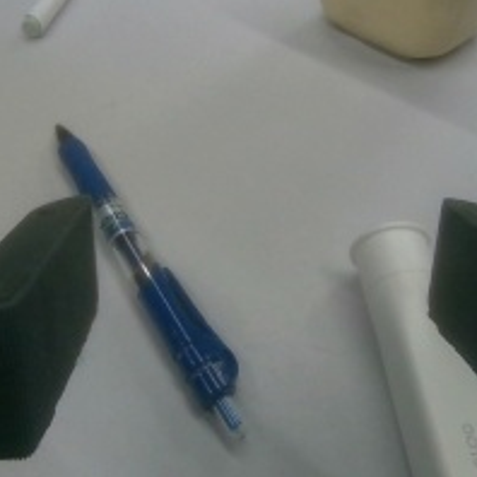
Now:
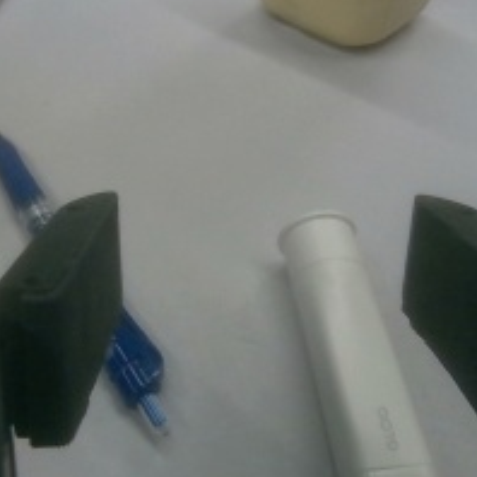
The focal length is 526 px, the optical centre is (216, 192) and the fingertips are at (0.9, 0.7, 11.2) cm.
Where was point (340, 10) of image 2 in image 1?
[407, 22]
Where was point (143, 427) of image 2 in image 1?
[218, 429]
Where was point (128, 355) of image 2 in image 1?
[204, 357]
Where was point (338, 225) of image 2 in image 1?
[414, 237]
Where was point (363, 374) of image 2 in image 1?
[446, 388]
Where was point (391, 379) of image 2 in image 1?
[475, 396]
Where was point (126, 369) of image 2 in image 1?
[202, 371]
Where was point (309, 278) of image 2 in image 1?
[385, 289]
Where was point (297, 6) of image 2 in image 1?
[362, 16]
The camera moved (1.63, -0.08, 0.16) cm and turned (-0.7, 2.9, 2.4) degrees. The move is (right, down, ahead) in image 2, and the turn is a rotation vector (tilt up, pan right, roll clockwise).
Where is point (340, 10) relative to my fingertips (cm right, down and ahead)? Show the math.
Match in image 1: (407, 22)
Lens distortion: small
Without the rotation = (407, 22) rotated by (0.7, -2.9, -2.4) degrees = (371, 11)
Shift in x = 371 - 340 = 31 px
Pixels from centre = 371 - 216 = 155 px
Depth = (focal length · move right - pixels from centre · move ahead) / shift = (526 · 1.63 - 155 · 0.16) / 31 = (857.38 - 24.8) / 31 = 832.58 / 31 = 26.9 cm
Right of the camera = (x - centre x) · depth / focal length = (340 - 216) · 26.9 / 526 = 6.3 cm
Down from the camera = (y - centre y) · depth / focal length = (10 - 192) · 26.9 / 526 = -9.3 cm
From the fingertips = (right, down, depth) - fingertips = (6.3, -9.3, 26.9) - (0.9, 0.7, 11.2) = (5.4, -10.0, 15.7) cm
Between the fingers? no
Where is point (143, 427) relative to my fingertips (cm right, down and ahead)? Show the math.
Match in image 1: (218, 429)
Lens distortion: small
Without the rotation = (218, 429) rotated by (0.7, -2.9, -2.4) degrees = (201, 422)
Shift in x = 201 - 143 = 58 px
Pixels from centre = 201 - 216 = -15 px
Depth = (focal length · move right - pixels from centre · move ahead) / shift = (526 · 1.63 - (-15) · 0.16) / 58 = (857.38 - (-2.4)) / 58 = 859.78 / 58 = 14.8 cm
Right of the camera = (x - centre x) · depth / focal length = (143 - 216) · 14.8 / 526 = -2.1 cm
Down from the camera = (y - centre y) · depth / focal length = (427 - 192) · 14.8 / 526 = 6.6 cm
From the fingertips = (right, down, depth) - fingertips = (-2.1, 6.6, 14.8) - (0.9, 0.7, 11.2) = (-3.0, 5.9, 3.6) cm
Between the fingers? no
